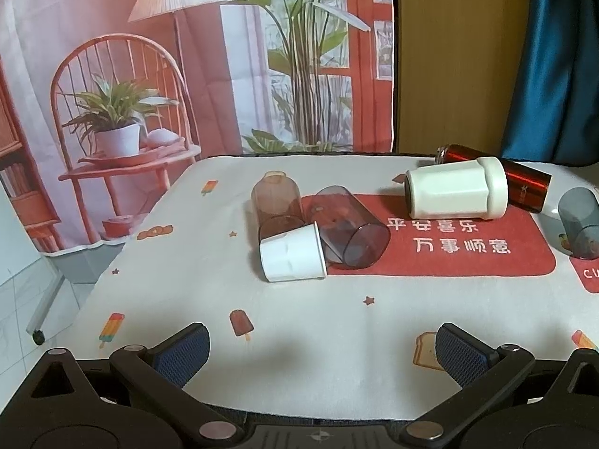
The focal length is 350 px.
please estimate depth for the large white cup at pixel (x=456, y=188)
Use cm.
43.9
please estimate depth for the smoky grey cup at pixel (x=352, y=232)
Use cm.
38.4
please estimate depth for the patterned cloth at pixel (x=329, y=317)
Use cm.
36.4
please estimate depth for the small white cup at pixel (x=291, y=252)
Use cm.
37.5
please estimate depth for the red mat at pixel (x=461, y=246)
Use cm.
44.1
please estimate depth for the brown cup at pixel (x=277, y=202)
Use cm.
43.2
